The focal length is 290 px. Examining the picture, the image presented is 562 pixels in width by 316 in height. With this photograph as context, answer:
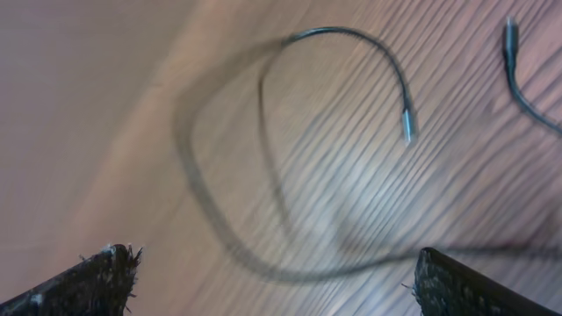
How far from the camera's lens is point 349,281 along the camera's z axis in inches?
9.58

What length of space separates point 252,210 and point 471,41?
0.814ft

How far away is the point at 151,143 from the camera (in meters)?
0.38

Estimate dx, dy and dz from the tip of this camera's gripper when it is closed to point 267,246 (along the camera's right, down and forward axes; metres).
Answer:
(-0.011, 0.053, 0.186)

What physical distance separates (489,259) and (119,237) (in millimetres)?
400

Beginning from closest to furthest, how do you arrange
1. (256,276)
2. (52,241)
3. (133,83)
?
(256,276) < (133,83) < (52,241)

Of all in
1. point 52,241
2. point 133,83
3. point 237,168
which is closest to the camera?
point 237,168

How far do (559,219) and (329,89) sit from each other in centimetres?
19.8

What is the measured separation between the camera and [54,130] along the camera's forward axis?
36.2cm

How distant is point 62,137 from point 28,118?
0.04 m

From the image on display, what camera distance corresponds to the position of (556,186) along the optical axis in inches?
7.73

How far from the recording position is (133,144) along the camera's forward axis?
392 millimetres

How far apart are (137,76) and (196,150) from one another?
0.519ft

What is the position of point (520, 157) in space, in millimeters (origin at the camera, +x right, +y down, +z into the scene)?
(178, 1, 207)

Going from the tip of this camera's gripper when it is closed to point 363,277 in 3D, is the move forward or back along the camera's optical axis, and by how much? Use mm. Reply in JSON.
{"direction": "forward", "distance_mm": 144}

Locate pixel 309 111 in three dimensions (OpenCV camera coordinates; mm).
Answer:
(31, -46, 286)

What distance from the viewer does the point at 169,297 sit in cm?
32.1

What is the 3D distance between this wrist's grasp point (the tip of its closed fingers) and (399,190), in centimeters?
17.6

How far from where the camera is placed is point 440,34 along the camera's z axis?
245 mm

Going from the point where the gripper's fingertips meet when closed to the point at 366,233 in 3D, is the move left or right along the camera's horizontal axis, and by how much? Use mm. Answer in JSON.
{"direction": "right", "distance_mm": 76}

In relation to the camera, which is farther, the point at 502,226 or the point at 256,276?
the point at 256,276

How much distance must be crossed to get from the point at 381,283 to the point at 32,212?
46.5 centimetres

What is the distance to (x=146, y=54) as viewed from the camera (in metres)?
0.39

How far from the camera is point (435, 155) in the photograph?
23.1 centimetres

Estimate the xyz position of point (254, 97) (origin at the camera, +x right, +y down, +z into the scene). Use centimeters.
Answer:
(-2.7, -6.5, 31.8)

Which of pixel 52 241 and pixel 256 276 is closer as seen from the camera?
pixel 256 276

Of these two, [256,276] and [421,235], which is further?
[256,276]
